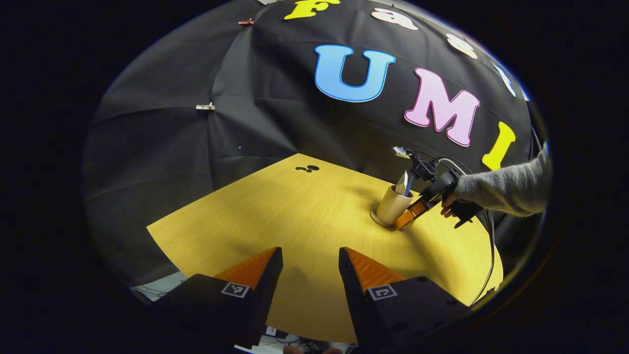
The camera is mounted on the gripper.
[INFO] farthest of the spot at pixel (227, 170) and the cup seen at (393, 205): the spot at pixel (227, 170)
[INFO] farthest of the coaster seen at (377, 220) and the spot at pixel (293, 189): the spot at pixel (293, 189)
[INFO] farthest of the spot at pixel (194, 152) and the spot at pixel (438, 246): the spot at pixel (194, 152)
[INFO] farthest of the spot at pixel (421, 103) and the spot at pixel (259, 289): the spot at pixel (421, 103)
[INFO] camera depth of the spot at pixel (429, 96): 43.0 cm
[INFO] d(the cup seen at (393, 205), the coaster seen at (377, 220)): 6.5 cm
